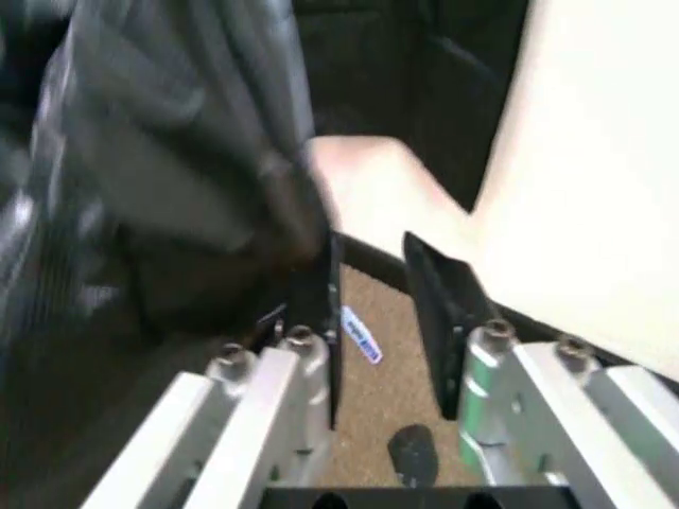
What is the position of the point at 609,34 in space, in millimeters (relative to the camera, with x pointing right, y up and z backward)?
(230, 140, -282)

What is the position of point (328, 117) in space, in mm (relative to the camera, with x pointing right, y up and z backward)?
(-8, 130, -424)

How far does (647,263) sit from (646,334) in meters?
0.09

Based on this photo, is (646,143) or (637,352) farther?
(637,352)

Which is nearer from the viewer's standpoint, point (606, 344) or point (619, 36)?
point (619, 36)

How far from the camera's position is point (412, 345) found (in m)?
0.53

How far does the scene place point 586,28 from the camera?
0.29 meters

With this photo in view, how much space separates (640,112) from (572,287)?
17.7cm

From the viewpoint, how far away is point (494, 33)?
0.27m

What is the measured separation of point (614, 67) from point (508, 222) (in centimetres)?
15.8

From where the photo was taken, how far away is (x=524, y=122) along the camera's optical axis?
351 mm

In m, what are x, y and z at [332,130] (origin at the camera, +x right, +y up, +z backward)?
(-0.003, 0.120, -0.435)

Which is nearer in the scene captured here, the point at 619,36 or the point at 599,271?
the point at 619,36

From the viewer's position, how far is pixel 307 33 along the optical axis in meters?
0.37

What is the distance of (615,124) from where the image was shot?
1.025 ft

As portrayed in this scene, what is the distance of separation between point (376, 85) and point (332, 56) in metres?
0.06

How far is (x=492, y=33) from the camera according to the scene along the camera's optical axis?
0.888 feet

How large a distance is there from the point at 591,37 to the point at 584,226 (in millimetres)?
156

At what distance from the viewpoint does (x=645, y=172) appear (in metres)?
0.32

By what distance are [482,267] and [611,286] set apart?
14.4cm

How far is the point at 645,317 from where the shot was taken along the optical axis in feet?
1.30
